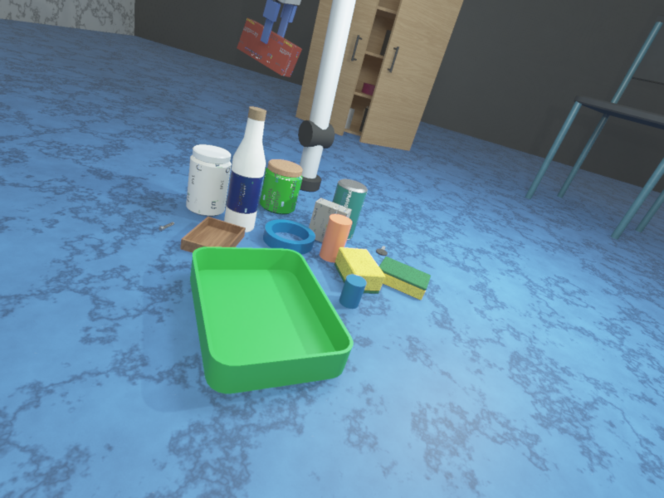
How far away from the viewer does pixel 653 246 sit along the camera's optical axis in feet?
5.093

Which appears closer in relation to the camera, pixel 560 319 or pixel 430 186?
pixel 560 319

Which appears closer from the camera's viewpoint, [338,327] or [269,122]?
[338,327]

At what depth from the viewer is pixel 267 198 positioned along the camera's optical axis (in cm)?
84.4

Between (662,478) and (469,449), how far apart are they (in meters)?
0.265

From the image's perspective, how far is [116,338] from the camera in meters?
0.439

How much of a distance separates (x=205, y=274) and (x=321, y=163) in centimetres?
83.9

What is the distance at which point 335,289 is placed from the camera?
0.651 m

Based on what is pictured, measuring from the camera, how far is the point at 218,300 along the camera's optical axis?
0.539 m

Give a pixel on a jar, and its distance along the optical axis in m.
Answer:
(280, 187), 0.825 m

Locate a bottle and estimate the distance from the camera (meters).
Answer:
[246,173], 0.685 meters

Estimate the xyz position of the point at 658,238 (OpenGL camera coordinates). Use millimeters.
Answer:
(1499, 48, -1722)

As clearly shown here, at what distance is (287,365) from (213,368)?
8.0 cm

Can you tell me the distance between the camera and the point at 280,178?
817 millimetres

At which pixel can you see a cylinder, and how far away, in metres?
[334, 236], 0.705 metres

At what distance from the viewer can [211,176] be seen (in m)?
0.716

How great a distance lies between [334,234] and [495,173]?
67.15 inches

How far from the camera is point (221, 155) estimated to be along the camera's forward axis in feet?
2.353

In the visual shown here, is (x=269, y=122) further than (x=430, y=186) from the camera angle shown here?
Yes

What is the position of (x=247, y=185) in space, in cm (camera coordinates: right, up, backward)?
(-15.6, 11.8, -69.7)
